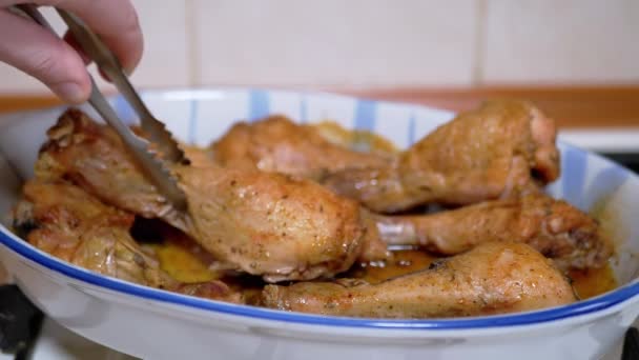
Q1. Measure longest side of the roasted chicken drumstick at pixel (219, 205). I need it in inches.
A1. 5.1 inches

